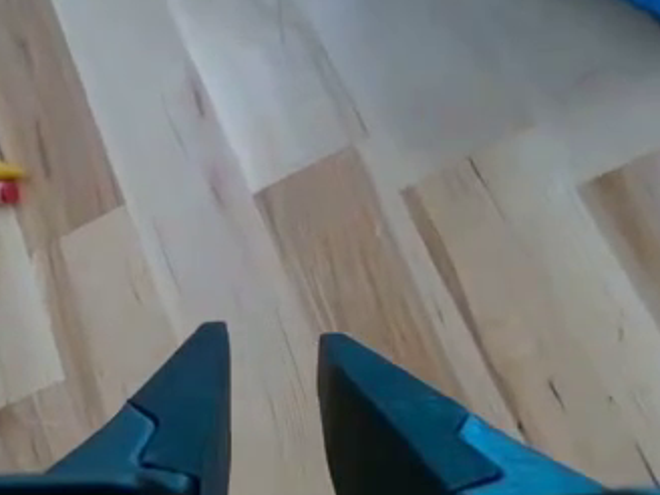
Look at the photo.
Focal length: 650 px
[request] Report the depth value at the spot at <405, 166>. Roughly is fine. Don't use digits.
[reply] Twenty-two centimetres.
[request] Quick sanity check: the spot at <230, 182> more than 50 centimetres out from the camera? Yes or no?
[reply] No.
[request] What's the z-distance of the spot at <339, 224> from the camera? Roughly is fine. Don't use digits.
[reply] Twenty-two centimetres.
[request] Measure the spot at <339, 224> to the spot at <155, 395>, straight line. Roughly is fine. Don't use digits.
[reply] Fifteen centimetres.
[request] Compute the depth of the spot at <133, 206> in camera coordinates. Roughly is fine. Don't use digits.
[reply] Twenty-three centimetres.
